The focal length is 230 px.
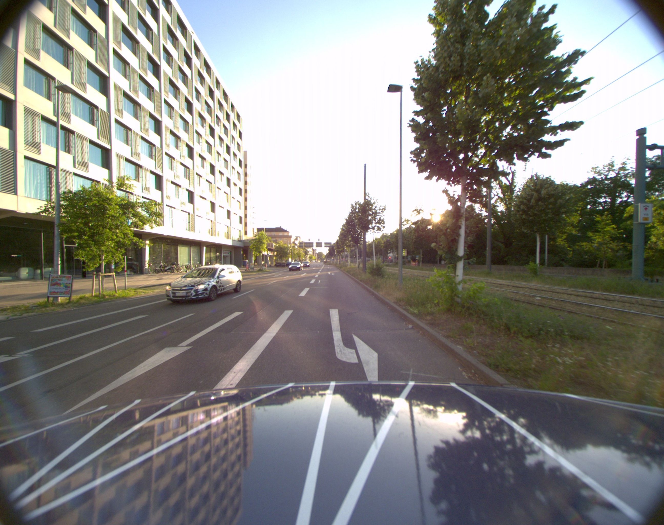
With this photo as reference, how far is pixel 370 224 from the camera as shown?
49.5 feet

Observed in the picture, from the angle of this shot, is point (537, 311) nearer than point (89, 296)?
Yes

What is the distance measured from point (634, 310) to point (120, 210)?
1959 centimetres

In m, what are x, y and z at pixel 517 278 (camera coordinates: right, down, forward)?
(12.61, 0.89, 16.01)

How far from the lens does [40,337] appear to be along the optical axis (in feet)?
18.9

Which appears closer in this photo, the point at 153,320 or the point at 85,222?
the point at 153,320

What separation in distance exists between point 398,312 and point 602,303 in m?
7.29

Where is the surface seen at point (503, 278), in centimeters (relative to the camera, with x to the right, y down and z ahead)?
(1163, 93, 1590)

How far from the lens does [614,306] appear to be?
24.1 ft

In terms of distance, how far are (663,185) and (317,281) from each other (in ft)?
190

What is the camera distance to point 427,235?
3449 cm

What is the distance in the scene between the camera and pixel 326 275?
24177 mm

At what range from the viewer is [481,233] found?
1781 inches

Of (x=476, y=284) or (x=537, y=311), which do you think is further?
(x=476, y=284)

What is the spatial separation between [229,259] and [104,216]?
130 ft

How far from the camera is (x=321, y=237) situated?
72225 millimetres

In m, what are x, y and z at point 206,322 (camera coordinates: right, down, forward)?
(-3.66, 1.65, 6.74)

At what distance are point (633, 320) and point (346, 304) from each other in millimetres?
7459

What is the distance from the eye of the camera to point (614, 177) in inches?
1833

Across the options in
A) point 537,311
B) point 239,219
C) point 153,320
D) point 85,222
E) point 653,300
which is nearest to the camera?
point 537,311

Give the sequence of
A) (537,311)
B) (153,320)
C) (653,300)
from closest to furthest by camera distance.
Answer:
(537,311)
(153,320)
(653,300)

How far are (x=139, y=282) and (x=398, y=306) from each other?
63.9 ft

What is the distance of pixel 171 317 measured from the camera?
748cm
